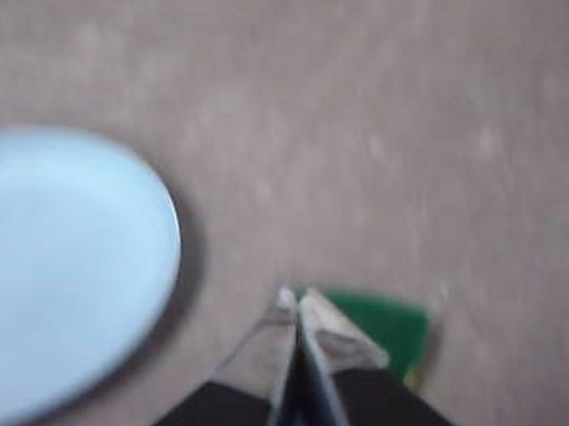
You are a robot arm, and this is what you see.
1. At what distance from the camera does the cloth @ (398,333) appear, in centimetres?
The camera is 35 cm from the cloth @ (398,333).
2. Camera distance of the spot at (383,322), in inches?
About 14 in from the camera.
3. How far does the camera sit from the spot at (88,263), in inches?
It's about 17 in away.
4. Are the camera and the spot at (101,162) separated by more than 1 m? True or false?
False
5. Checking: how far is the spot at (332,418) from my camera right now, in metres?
Approximately 0.09 m.
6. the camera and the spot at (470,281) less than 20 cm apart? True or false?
False
